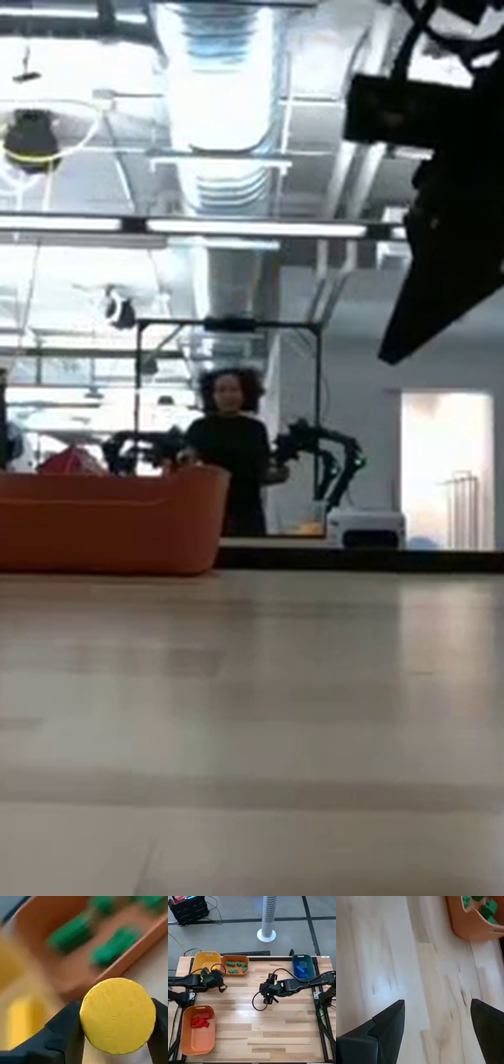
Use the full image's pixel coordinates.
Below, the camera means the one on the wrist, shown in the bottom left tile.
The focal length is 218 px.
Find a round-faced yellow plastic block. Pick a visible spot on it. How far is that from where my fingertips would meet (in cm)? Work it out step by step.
Where the fingertips would meet: at (112, 1011), depth ≈ 11.0 cm
Round-faced yellow plastic block: at (118, 1016), depth ≈ 8.3 cm
Forward = object depth − fingertip depth = 8.3 − 11.0 = -2.7 cm
Right of the fingertips ≈ 0.0 cm
Down from the fingertips ≈ -0.3 cm
Total distance = √(forward² + right² + down²) = √((-2.7)² + 0.0² + (-0.3)²) = 2.7 cm
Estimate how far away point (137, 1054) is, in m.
0.243
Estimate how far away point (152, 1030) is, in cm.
8.4
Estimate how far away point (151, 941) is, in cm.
27.0
